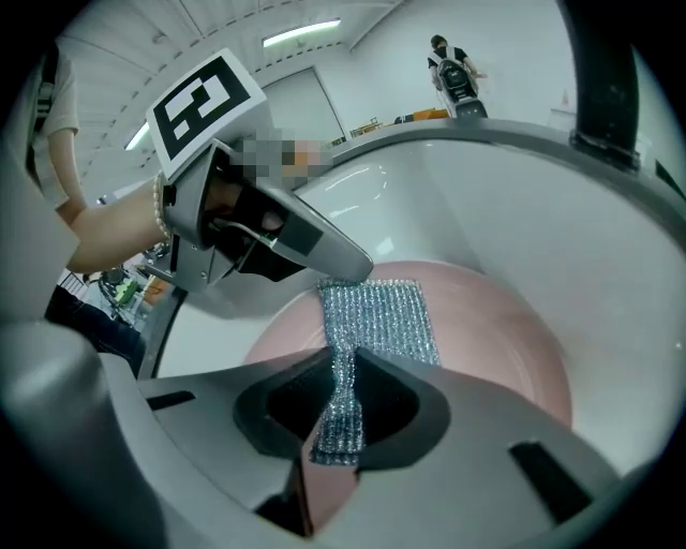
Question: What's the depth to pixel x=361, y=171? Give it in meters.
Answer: 0.194 m.

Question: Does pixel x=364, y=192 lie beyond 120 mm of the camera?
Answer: Yes.

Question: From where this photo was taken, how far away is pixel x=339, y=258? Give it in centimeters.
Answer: 11.2 cm.

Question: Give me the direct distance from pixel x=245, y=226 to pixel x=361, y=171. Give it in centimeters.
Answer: 16.9 cm.

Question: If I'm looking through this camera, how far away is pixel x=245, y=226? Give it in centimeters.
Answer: 9.3 cm.

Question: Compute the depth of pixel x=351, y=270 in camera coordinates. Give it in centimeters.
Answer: 11.9 cm.

